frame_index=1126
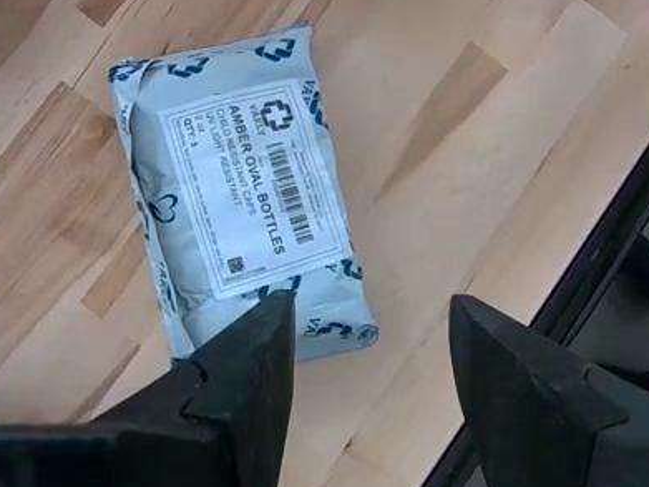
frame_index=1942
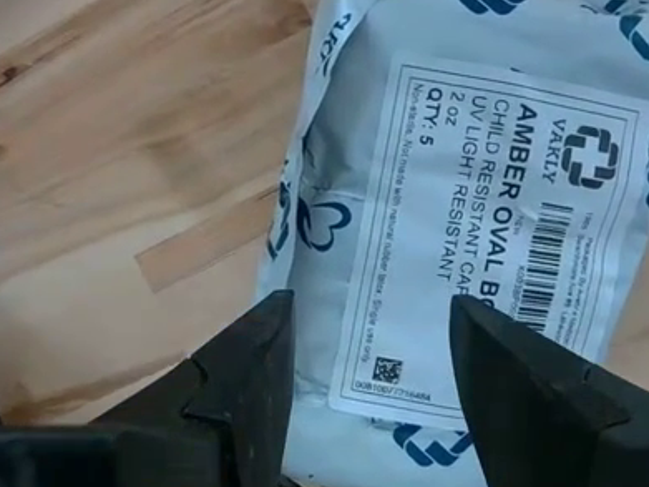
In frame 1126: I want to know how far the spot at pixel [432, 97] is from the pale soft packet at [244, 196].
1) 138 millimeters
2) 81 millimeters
1) 138 millimeters

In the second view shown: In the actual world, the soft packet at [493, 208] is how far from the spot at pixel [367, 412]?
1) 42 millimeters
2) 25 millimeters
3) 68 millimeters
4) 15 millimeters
3) 68 millimeters

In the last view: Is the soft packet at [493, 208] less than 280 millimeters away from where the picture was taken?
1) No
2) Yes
2) Yes

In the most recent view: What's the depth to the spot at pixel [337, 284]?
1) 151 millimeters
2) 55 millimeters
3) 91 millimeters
1) 151 millimeters

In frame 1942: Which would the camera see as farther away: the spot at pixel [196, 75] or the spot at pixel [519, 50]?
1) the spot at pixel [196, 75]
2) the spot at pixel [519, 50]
1) the spot at pixel [196, 75]

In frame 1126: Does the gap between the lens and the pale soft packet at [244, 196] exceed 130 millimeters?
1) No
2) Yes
2) Yes

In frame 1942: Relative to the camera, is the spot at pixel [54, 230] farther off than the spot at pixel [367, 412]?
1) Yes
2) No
1) Yes

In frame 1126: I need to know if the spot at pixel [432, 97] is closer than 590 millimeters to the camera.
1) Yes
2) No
1) Yes

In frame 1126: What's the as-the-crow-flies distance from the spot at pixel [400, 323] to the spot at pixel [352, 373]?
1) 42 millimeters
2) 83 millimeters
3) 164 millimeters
1) 42 millimeters

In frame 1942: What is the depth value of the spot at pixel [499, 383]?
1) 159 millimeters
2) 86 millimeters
2) 86 millimeters

